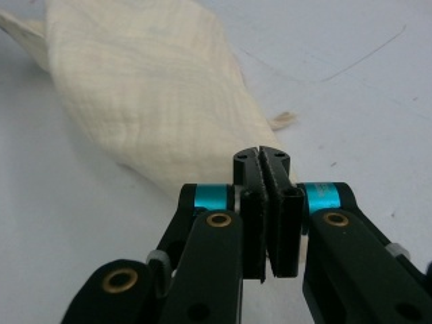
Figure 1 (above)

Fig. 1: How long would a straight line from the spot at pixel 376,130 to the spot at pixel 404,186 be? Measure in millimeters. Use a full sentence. The spot at pixel 376,130 and the spot at pixel 404,186 are 44 millimeters apart.
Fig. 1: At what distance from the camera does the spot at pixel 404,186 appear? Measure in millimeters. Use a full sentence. The z-distance from the camera to the spot at pixel 404,186 is 162 millimeters.
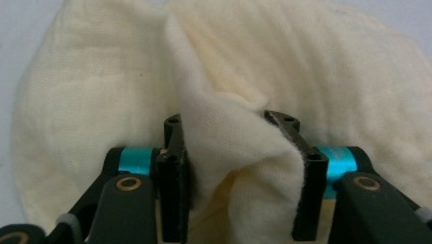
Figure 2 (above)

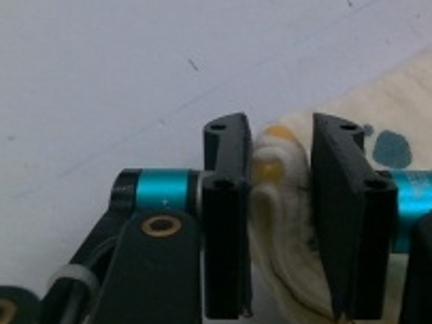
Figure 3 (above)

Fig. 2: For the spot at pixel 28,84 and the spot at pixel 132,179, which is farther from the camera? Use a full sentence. Depth comparison of the spot at pixel 28,84 and the spot at pixel 132,179: the farther is the spot at pixel 28,84.
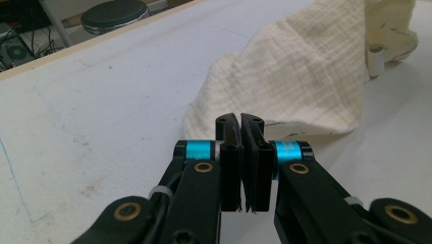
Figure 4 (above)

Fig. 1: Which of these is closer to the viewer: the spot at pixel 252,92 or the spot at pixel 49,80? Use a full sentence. Comparing the spot at pixel 252,92 and the spot at pixel 49,80, the smaller distance from the camera belongs to the spot at pixel 252,92.
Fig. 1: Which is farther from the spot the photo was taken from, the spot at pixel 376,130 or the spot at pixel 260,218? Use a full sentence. Comparing how far the spot at pixel 376,130 and the spot at pixel 260,218 are from the camera, the farther is the spot at pixel 376,130.
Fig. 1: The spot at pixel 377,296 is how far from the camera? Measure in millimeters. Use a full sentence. In camera coordinates, the spot at pixel 377,296 has a depth of 49 millimeters.
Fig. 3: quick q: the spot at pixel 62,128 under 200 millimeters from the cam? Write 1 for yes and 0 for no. 1
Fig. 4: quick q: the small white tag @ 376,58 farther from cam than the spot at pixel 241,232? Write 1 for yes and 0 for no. 1
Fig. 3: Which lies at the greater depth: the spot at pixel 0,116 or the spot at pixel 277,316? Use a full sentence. From the camera's viewpoint, the farther of the spot at pixel 0,116 and the spot at pixel 277,316 is the spot at pixel 0,116.
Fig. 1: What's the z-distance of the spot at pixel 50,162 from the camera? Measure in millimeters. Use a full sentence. The spot at pixel 50,162 lies at roughly 198 millimeters from the camera.
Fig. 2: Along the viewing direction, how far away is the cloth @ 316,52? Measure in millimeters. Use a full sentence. The cloth @ 316,52 sits 104 millimeters from the camera.
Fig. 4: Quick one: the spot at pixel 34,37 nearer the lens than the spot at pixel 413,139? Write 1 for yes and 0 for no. 0
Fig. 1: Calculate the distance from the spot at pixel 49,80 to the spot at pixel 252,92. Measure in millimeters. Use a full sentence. The distance of the spot at pixel 49,80 from the spot at pixel 252,92 is about 176 millimeters.
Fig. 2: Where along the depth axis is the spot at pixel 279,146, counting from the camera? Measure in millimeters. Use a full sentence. The depth of the spot at pixel 279,146 is 81 millimeters.
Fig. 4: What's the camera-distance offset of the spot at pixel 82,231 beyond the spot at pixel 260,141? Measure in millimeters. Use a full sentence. The distance from the camera to the spot at pixel 82,231 exceeds that to the spot at pixel 260,141 by 74 millimeters.
